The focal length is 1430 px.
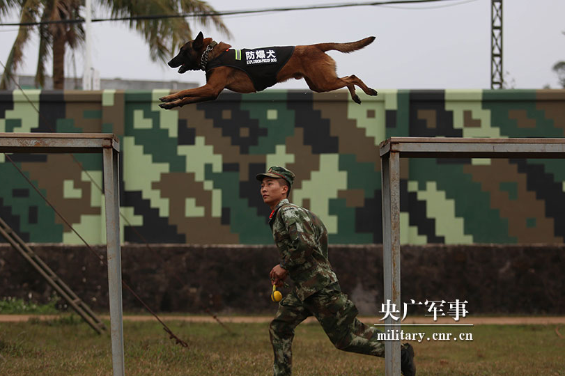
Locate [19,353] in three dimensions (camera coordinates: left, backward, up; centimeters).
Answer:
(333, -1810, -209)

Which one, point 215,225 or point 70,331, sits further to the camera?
point 215,225

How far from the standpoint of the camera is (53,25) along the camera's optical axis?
127ft

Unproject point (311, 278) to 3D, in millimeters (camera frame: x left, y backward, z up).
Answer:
(-278, -13624, -857)

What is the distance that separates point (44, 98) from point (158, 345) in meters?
9.90

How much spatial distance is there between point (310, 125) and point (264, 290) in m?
3.37

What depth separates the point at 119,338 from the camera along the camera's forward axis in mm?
11841

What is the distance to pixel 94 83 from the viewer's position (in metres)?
39.8

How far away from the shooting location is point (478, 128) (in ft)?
89.8

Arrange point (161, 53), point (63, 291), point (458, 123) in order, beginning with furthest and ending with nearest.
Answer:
point (161, 53) > point (458, 123) > point (63, 291)

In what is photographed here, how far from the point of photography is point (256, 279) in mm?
27462

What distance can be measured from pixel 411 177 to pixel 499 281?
8.58ft

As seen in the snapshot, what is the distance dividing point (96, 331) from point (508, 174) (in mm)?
9588

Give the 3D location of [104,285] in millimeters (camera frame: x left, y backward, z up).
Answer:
(3396, -27384, -1871)

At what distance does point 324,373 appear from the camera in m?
16.5

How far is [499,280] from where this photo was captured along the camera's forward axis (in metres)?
27.3

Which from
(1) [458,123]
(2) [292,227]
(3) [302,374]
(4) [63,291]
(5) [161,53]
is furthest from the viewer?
(5) [161,53]

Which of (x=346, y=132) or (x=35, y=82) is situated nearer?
(x=346, y=132)

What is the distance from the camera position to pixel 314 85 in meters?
12.0

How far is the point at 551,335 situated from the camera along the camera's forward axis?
22922mm

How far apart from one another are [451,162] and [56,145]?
56.2 ft

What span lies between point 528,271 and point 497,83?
33.1 feet

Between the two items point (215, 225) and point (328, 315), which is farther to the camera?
point (215, 225)
